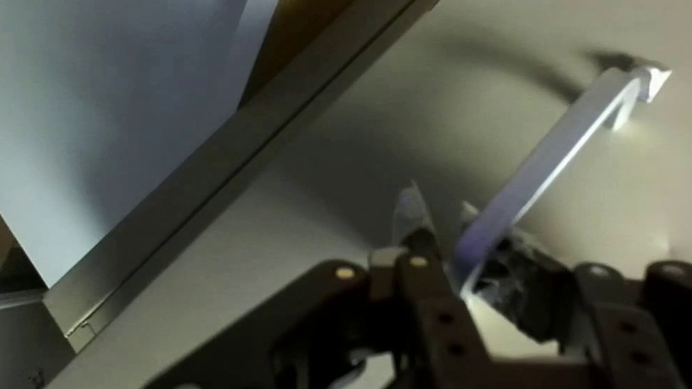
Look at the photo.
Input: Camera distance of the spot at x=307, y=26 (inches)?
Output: 14.6 in
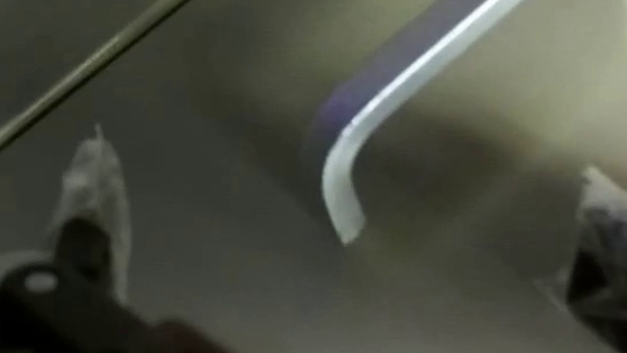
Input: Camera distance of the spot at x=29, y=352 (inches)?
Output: 4.1 in
